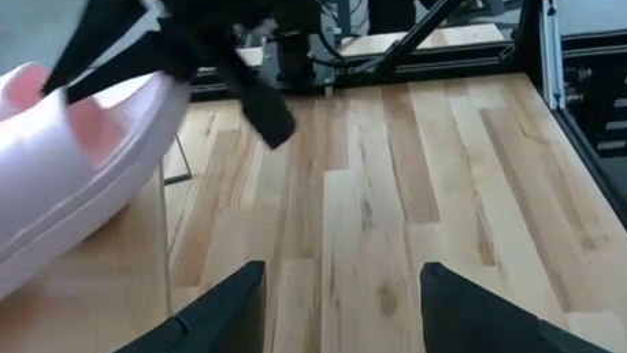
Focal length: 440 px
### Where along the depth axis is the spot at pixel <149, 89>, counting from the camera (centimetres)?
26 centimetres

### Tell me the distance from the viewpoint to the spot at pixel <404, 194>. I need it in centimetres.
54 centimetres

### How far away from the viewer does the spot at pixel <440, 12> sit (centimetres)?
67 centimetres

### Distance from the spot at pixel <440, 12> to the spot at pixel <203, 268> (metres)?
0.50 metres

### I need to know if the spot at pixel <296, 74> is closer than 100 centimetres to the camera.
Yes

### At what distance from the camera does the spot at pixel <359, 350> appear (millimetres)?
395 millimetres

